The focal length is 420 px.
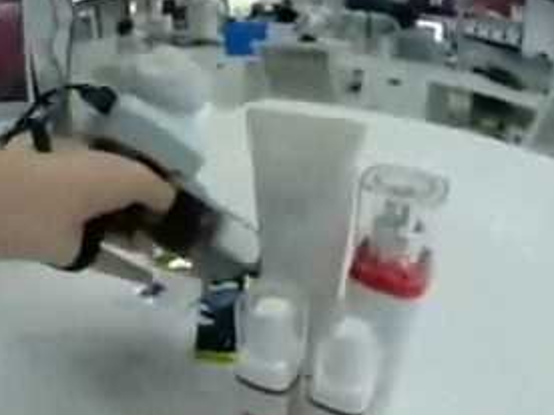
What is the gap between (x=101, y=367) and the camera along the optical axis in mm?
291

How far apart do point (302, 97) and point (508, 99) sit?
119.3cm

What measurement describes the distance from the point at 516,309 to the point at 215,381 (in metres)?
0.302

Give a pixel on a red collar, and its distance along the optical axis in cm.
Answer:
(402, 267), 18.7 cm

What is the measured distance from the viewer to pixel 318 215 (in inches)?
8.28

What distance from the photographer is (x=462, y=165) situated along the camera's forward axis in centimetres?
76.6

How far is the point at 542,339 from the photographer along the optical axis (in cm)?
33.1

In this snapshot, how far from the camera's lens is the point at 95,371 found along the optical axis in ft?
0.938

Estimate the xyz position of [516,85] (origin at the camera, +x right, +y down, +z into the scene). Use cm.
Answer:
(167.2, -94.4, 256.1)

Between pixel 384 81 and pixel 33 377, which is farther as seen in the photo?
pixel 384 81

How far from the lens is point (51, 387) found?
0.267m

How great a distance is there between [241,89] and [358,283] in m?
2.587

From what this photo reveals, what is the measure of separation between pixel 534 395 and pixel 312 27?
546.0 cm

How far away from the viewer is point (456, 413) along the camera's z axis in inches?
10.17

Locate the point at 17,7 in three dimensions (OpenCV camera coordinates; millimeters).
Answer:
(-393, -361, 550)

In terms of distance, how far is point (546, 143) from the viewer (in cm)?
156.8

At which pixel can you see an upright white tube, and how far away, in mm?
(304, 211), 213 mm

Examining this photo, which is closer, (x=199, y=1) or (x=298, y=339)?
(x=298, y=339)

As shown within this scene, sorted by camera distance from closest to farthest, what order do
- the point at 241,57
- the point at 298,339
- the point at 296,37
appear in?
1. the point at 298,339
2. the point at 241,57
3. the point at 296,37
